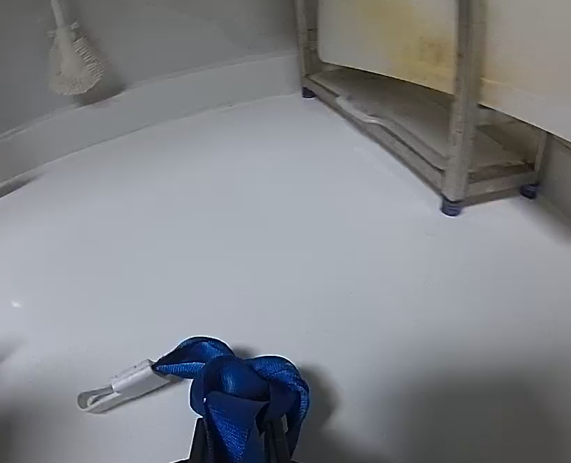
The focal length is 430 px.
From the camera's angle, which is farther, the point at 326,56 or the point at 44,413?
the point at 326,56

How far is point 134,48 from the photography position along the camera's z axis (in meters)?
0.34

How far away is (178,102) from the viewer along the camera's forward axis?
0.37 meters

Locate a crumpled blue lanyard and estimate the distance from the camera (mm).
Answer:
[241, 411], 109 mm

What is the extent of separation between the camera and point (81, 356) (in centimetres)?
17.3

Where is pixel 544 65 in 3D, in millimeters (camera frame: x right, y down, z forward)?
(113, -80, 154)

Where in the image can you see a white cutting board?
[565,7]

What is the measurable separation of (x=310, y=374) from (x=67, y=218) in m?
0.20

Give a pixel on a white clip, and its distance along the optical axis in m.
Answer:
(115, 390), 0.148 m

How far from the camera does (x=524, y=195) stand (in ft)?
0.84

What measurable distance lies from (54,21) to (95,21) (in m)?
0.04

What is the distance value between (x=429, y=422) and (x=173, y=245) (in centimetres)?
16.0

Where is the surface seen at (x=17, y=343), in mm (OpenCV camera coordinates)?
(-136, 51, 182)

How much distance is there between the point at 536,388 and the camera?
147mm

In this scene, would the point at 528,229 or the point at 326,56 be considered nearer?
the point at 528,229

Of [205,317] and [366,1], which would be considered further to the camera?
[366,1]

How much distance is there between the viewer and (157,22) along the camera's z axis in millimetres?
332

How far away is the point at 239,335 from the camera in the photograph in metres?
0.18

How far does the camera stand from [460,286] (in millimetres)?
194

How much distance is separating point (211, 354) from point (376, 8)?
24.2 centimetres
